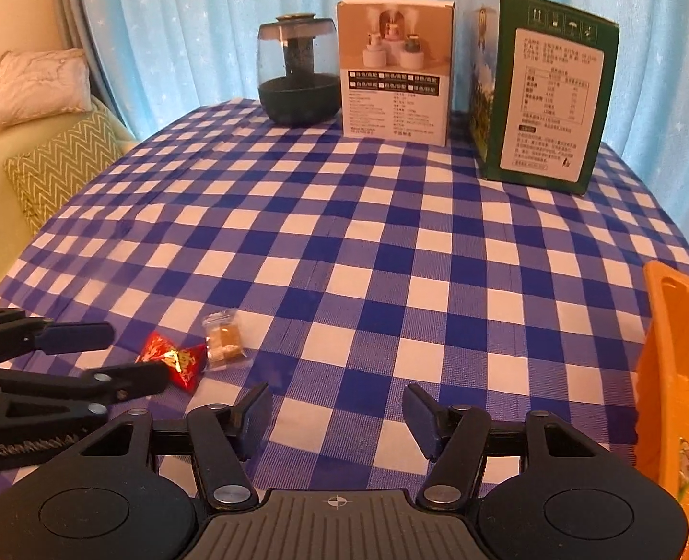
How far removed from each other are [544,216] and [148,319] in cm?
34.7

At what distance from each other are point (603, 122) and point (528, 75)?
0.095 meters

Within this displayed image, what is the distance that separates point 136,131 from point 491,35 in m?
1.322

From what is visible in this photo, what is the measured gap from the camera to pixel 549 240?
10.74 inches

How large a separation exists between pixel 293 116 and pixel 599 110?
385 millimetres

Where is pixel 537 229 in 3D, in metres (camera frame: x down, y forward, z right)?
(-0.047, 0.282, 0.170)

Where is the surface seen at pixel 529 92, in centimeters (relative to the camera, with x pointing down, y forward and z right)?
(-17.9, 27.3, 17.3)

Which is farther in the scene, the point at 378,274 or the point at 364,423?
the point at 378,274

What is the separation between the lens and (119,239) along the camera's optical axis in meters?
0.311

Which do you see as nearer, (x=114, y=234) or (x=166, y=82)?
(x=114, y=234)

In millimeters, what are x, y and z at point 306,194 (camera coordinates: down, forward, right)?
(-82, 334, -35)

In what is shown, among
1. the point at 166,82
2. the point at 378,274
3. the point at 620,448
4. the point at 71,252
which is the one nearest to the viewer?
the point at 620,448

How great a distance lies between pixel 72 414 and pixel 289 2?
828 millimetres

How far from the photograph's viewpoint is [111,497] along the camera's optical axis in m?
0.045

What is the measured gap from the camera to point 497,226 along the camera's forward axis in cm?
28.8

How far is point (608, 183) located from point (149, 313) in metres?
0.516

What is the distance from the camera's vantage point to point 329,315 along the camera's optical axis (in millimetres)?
231

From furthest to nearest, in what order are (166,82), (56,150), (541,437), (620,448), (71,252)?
(166,82) → (56,150) → (71,252) → (620,448) → (541,437)

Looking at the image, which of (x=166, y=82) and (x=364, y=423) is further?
(x=166, y=82)

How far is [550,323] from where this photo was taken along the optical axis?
0.216m

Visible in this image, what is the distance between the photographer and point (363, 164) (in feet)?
1.228

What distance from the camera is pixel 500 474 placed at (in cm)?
14.7

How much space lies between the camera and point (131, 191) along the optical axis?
378 mm
